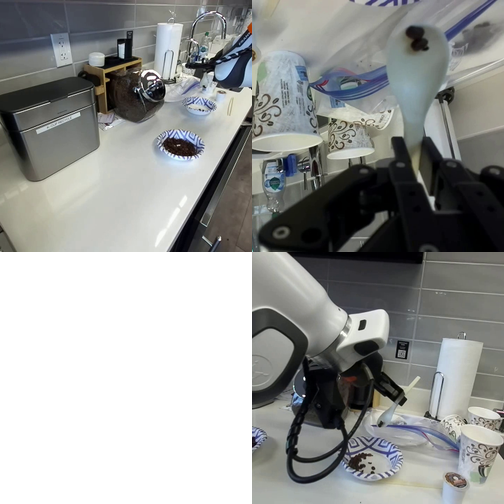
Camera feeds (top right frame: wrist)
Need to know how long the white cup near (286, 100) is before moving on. About 5.0 inches
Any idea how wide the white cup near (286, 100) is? About 2.8 inches
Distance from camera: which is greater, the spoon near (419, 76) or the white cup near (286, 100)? The white cup
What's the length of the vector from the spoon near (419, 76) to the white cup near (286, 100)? About 7.6 inches
